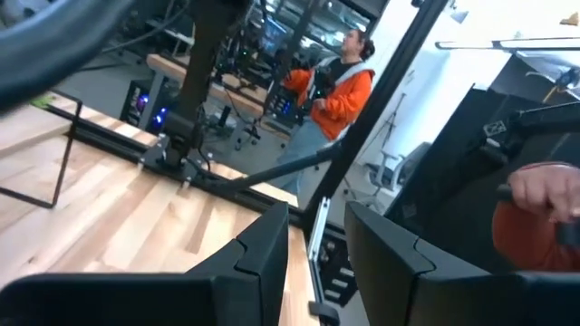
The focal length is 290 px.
lens-to-point at (41,174) distance: 1.6 feet
lens-to-point at (412,87) distance: 12.5 feet
the point at (222,221)/the point at (319,42) closer to camera: The point at (222,221)
larger camera distance the point at (22,217) or the point at (488,77): The point at (488,77)
measured depth of the point at (225,81): 7.3 feet
3D dist the point at (41,174) to the point at (225,81): 6.1 feet
